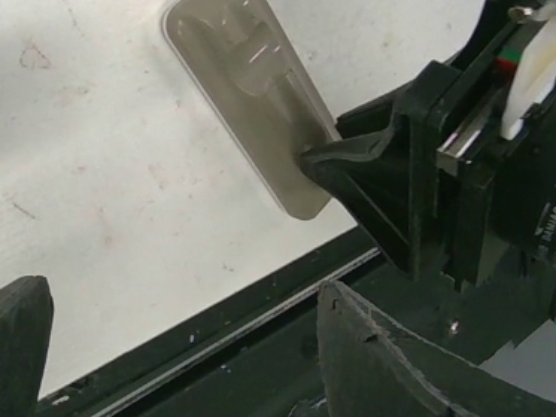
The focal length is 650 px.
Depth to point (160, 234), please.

30.9 cm

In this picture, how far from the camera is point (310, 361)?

39.5 cm

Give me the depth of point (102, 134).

28.0 cm

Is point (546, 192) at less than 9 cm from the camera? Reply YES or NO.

NO

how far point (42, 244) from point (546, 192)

19.7 cm

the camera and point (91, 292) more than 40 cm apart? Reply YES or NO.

NO

